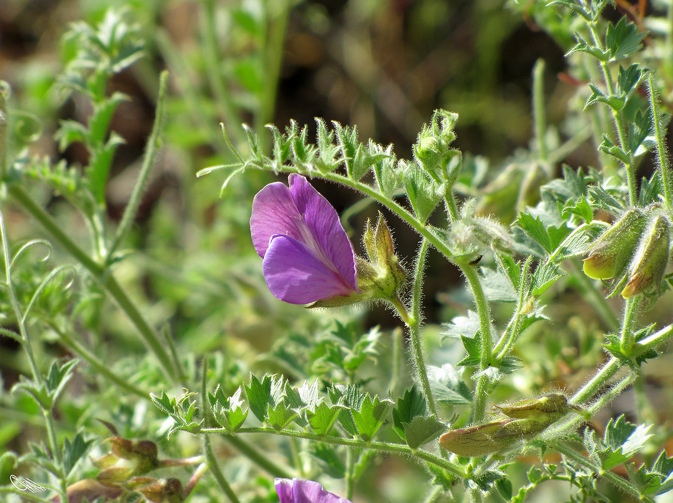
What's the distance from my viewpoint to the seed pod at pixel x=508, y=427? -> 141 millimetres.
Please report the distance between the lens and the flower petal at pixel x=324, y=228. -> 150 millimetres.
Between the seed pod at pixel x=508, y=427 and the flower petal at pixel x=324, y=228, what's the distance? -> 41 millimetres.
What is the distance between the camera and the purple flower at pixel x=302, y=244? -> 153 millimetres.
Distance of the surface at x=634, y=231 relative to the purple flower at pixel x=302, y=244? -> 51 millimetres.
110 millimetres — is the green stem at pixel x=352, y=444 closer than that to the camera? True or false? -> False.
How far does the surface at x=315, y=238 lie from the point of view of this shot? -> 154 millimetres.
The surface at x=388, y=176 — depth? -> 144 millimetres.
